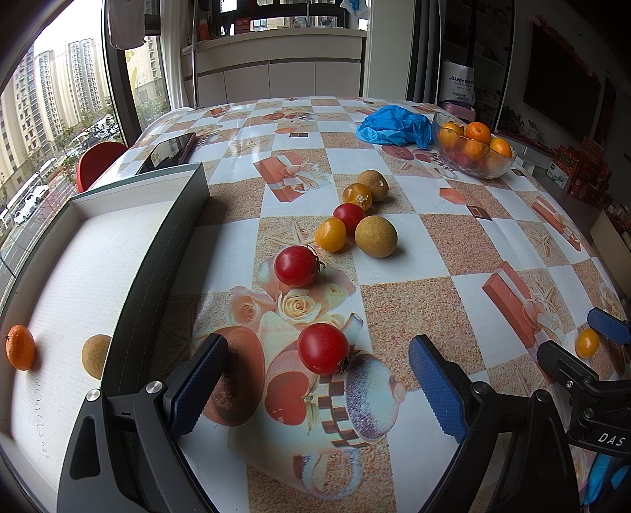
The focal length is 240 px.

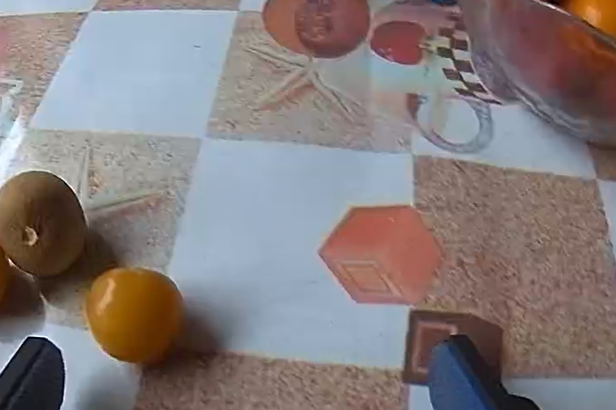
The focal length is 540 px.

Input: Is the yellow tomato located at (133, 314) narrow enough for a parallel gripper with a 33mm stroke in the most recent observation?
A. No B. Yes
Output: B
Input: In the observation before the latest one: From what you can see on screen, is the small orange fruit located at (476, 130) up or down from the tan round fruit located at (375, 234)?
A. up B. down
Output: A
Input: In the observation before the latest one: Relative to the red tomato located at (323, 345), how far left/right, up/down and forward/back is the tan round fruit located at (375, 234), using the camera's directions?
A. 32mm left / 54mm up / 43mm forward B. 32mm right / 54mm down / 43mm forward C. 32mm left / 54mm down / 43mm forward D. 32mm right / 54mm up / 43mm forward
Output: D
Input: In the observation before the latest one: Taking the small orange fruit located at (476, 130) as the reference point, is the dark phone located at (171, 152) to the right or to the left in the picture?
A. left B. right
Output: A
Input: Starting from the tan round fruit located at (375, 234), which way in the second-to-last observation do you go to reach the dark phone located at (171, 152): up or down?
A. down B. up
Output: B
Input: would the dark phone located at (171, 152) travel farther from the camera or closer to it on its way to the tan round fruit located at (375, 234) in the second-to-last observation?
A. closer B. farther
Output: A
